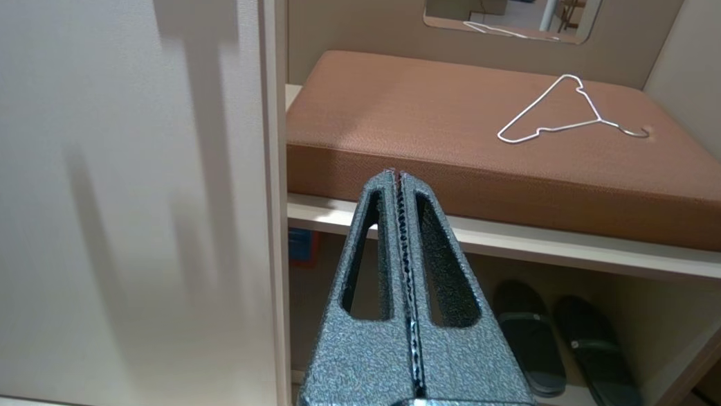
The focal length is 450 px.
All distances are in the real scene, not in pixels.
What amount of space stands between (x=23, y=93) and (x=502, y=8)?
2.882 feet

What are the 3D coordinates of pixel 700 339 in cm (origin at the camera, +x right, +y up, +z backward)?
(53.8, -21.7, -70.8)

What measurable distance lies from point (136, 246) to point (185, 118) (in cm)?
21.5

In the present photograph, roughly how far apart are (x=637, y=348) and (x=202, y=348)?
79.6 centimetres

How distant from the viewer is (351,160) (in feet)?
2.09

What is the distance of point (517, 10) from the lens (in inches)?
37.90

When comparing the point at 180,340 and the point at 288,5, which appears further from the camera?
the point at 288,5

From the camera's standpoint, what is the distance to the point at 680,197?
0.61m

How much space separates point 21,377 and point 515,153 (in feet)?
3.03

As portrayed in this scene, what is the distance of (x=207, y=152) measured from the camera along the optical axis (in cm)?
48.1

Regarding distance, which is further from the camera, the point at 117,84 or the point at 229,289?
the point at 229,289

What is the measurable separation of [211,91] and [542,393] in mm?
776

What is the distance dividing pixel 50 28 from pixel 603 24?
3.152 feet

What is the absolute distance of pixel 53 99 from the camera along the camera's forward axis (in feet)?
1.50

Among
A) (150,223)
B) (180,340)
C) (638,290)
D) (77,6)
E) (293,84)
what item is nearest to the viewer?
(77,6)

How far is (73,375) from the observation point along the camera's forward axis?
29.49 inches

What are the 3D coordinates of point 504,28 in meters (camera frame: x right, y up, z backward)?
(0.306, 0.378, -0.974)

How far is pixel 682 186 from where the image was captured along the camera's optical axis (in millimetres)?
624

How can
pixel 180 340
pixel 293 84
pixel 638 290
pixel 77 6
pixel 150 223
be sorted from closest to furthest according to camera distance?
pixel 77 6, pixel 150 223, pixel 180 340, pixel 638 290, pixel 293 84

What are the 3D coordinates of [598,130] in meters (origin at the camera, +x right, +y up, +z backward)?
(0.384, 0.117, -0.733)

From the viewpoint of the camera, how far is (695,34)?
0.81 meters

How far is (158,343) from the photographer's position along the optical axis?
2.242 ft
